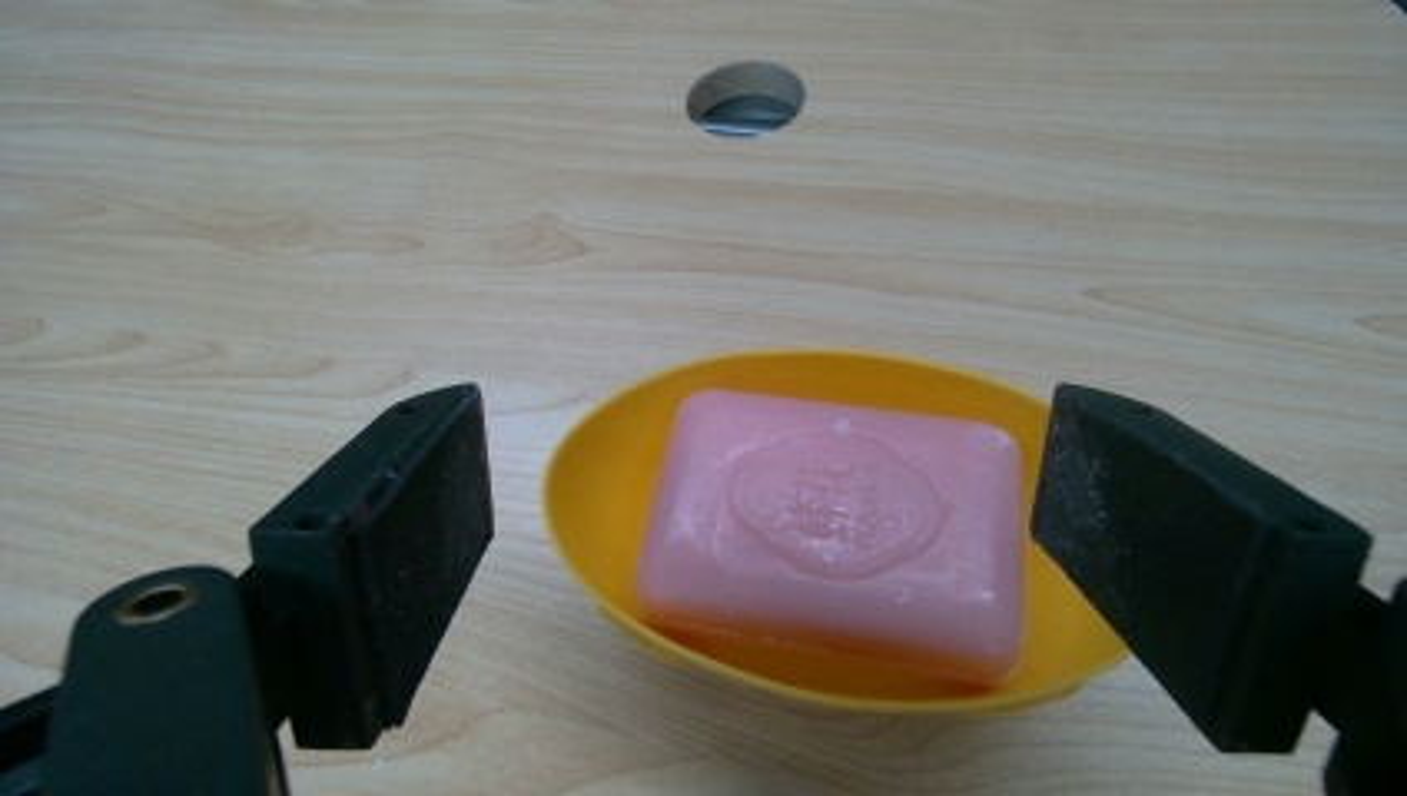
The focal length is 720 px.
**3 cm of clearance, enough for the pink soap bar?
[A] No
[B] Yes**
[A] No

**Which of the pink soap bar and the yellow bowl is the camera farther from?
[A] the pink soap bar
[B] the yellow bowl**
[B] the yellow bowl

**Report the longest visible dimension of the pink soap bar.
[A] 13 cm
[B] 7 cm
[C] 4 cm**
[B] 7 cm

